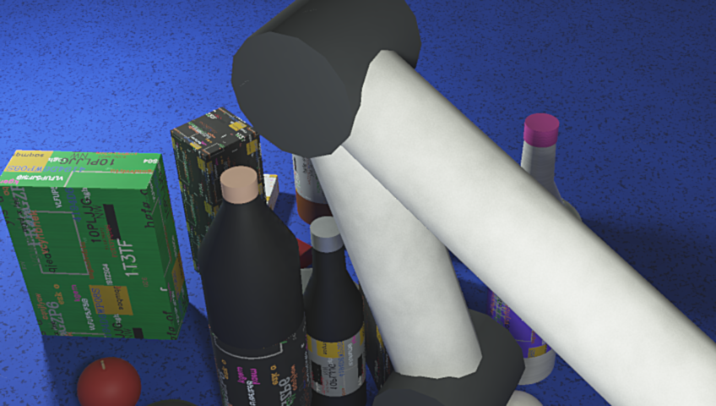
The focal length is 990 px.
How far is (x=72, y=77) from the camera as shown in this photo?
156.6 cm

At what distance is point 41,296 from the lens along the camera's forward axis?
1.075m

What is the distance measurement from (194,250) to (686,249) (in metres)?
0.589

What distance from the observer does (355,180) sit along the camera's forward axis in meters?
0.662

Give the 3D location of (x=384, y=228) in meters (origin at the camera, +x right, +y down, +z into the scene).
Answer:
(0.018, 0.018, 0.679)

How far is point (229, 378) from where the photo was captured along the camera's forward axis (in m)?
0.909

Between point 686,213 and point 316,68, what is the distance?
78.9 cm

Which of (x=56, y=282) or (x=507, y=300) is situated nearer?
(x=507, y=300)

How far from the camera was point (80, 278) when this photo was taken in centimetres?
105.4

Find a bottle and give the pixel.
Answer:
(333, 322)

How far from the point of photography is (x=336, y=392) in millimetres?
974

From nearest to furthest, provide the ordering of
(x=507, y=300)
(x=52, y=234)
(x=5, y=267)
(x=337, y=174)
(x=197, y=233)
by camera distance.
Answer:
(x=507, y=300)
(x=337, y=174)
(x=52, y=234)
(x=197, y=233)
(x=5, y=267)

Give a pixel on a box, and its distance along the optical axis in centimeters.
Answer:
[96,243], 102.1 centimeters

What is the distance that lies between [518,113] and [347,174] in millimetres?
826

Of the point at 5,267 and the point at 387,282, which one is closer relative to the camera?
the point at 387,282

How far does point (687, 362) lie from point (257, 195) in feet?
1.274

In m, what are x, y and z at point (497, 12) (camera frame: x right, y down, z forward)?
(0.239, -0.326, 1.696)

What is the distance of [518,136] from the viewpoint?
1.397 metres

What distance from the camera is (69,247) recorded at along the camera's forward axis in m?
1.028
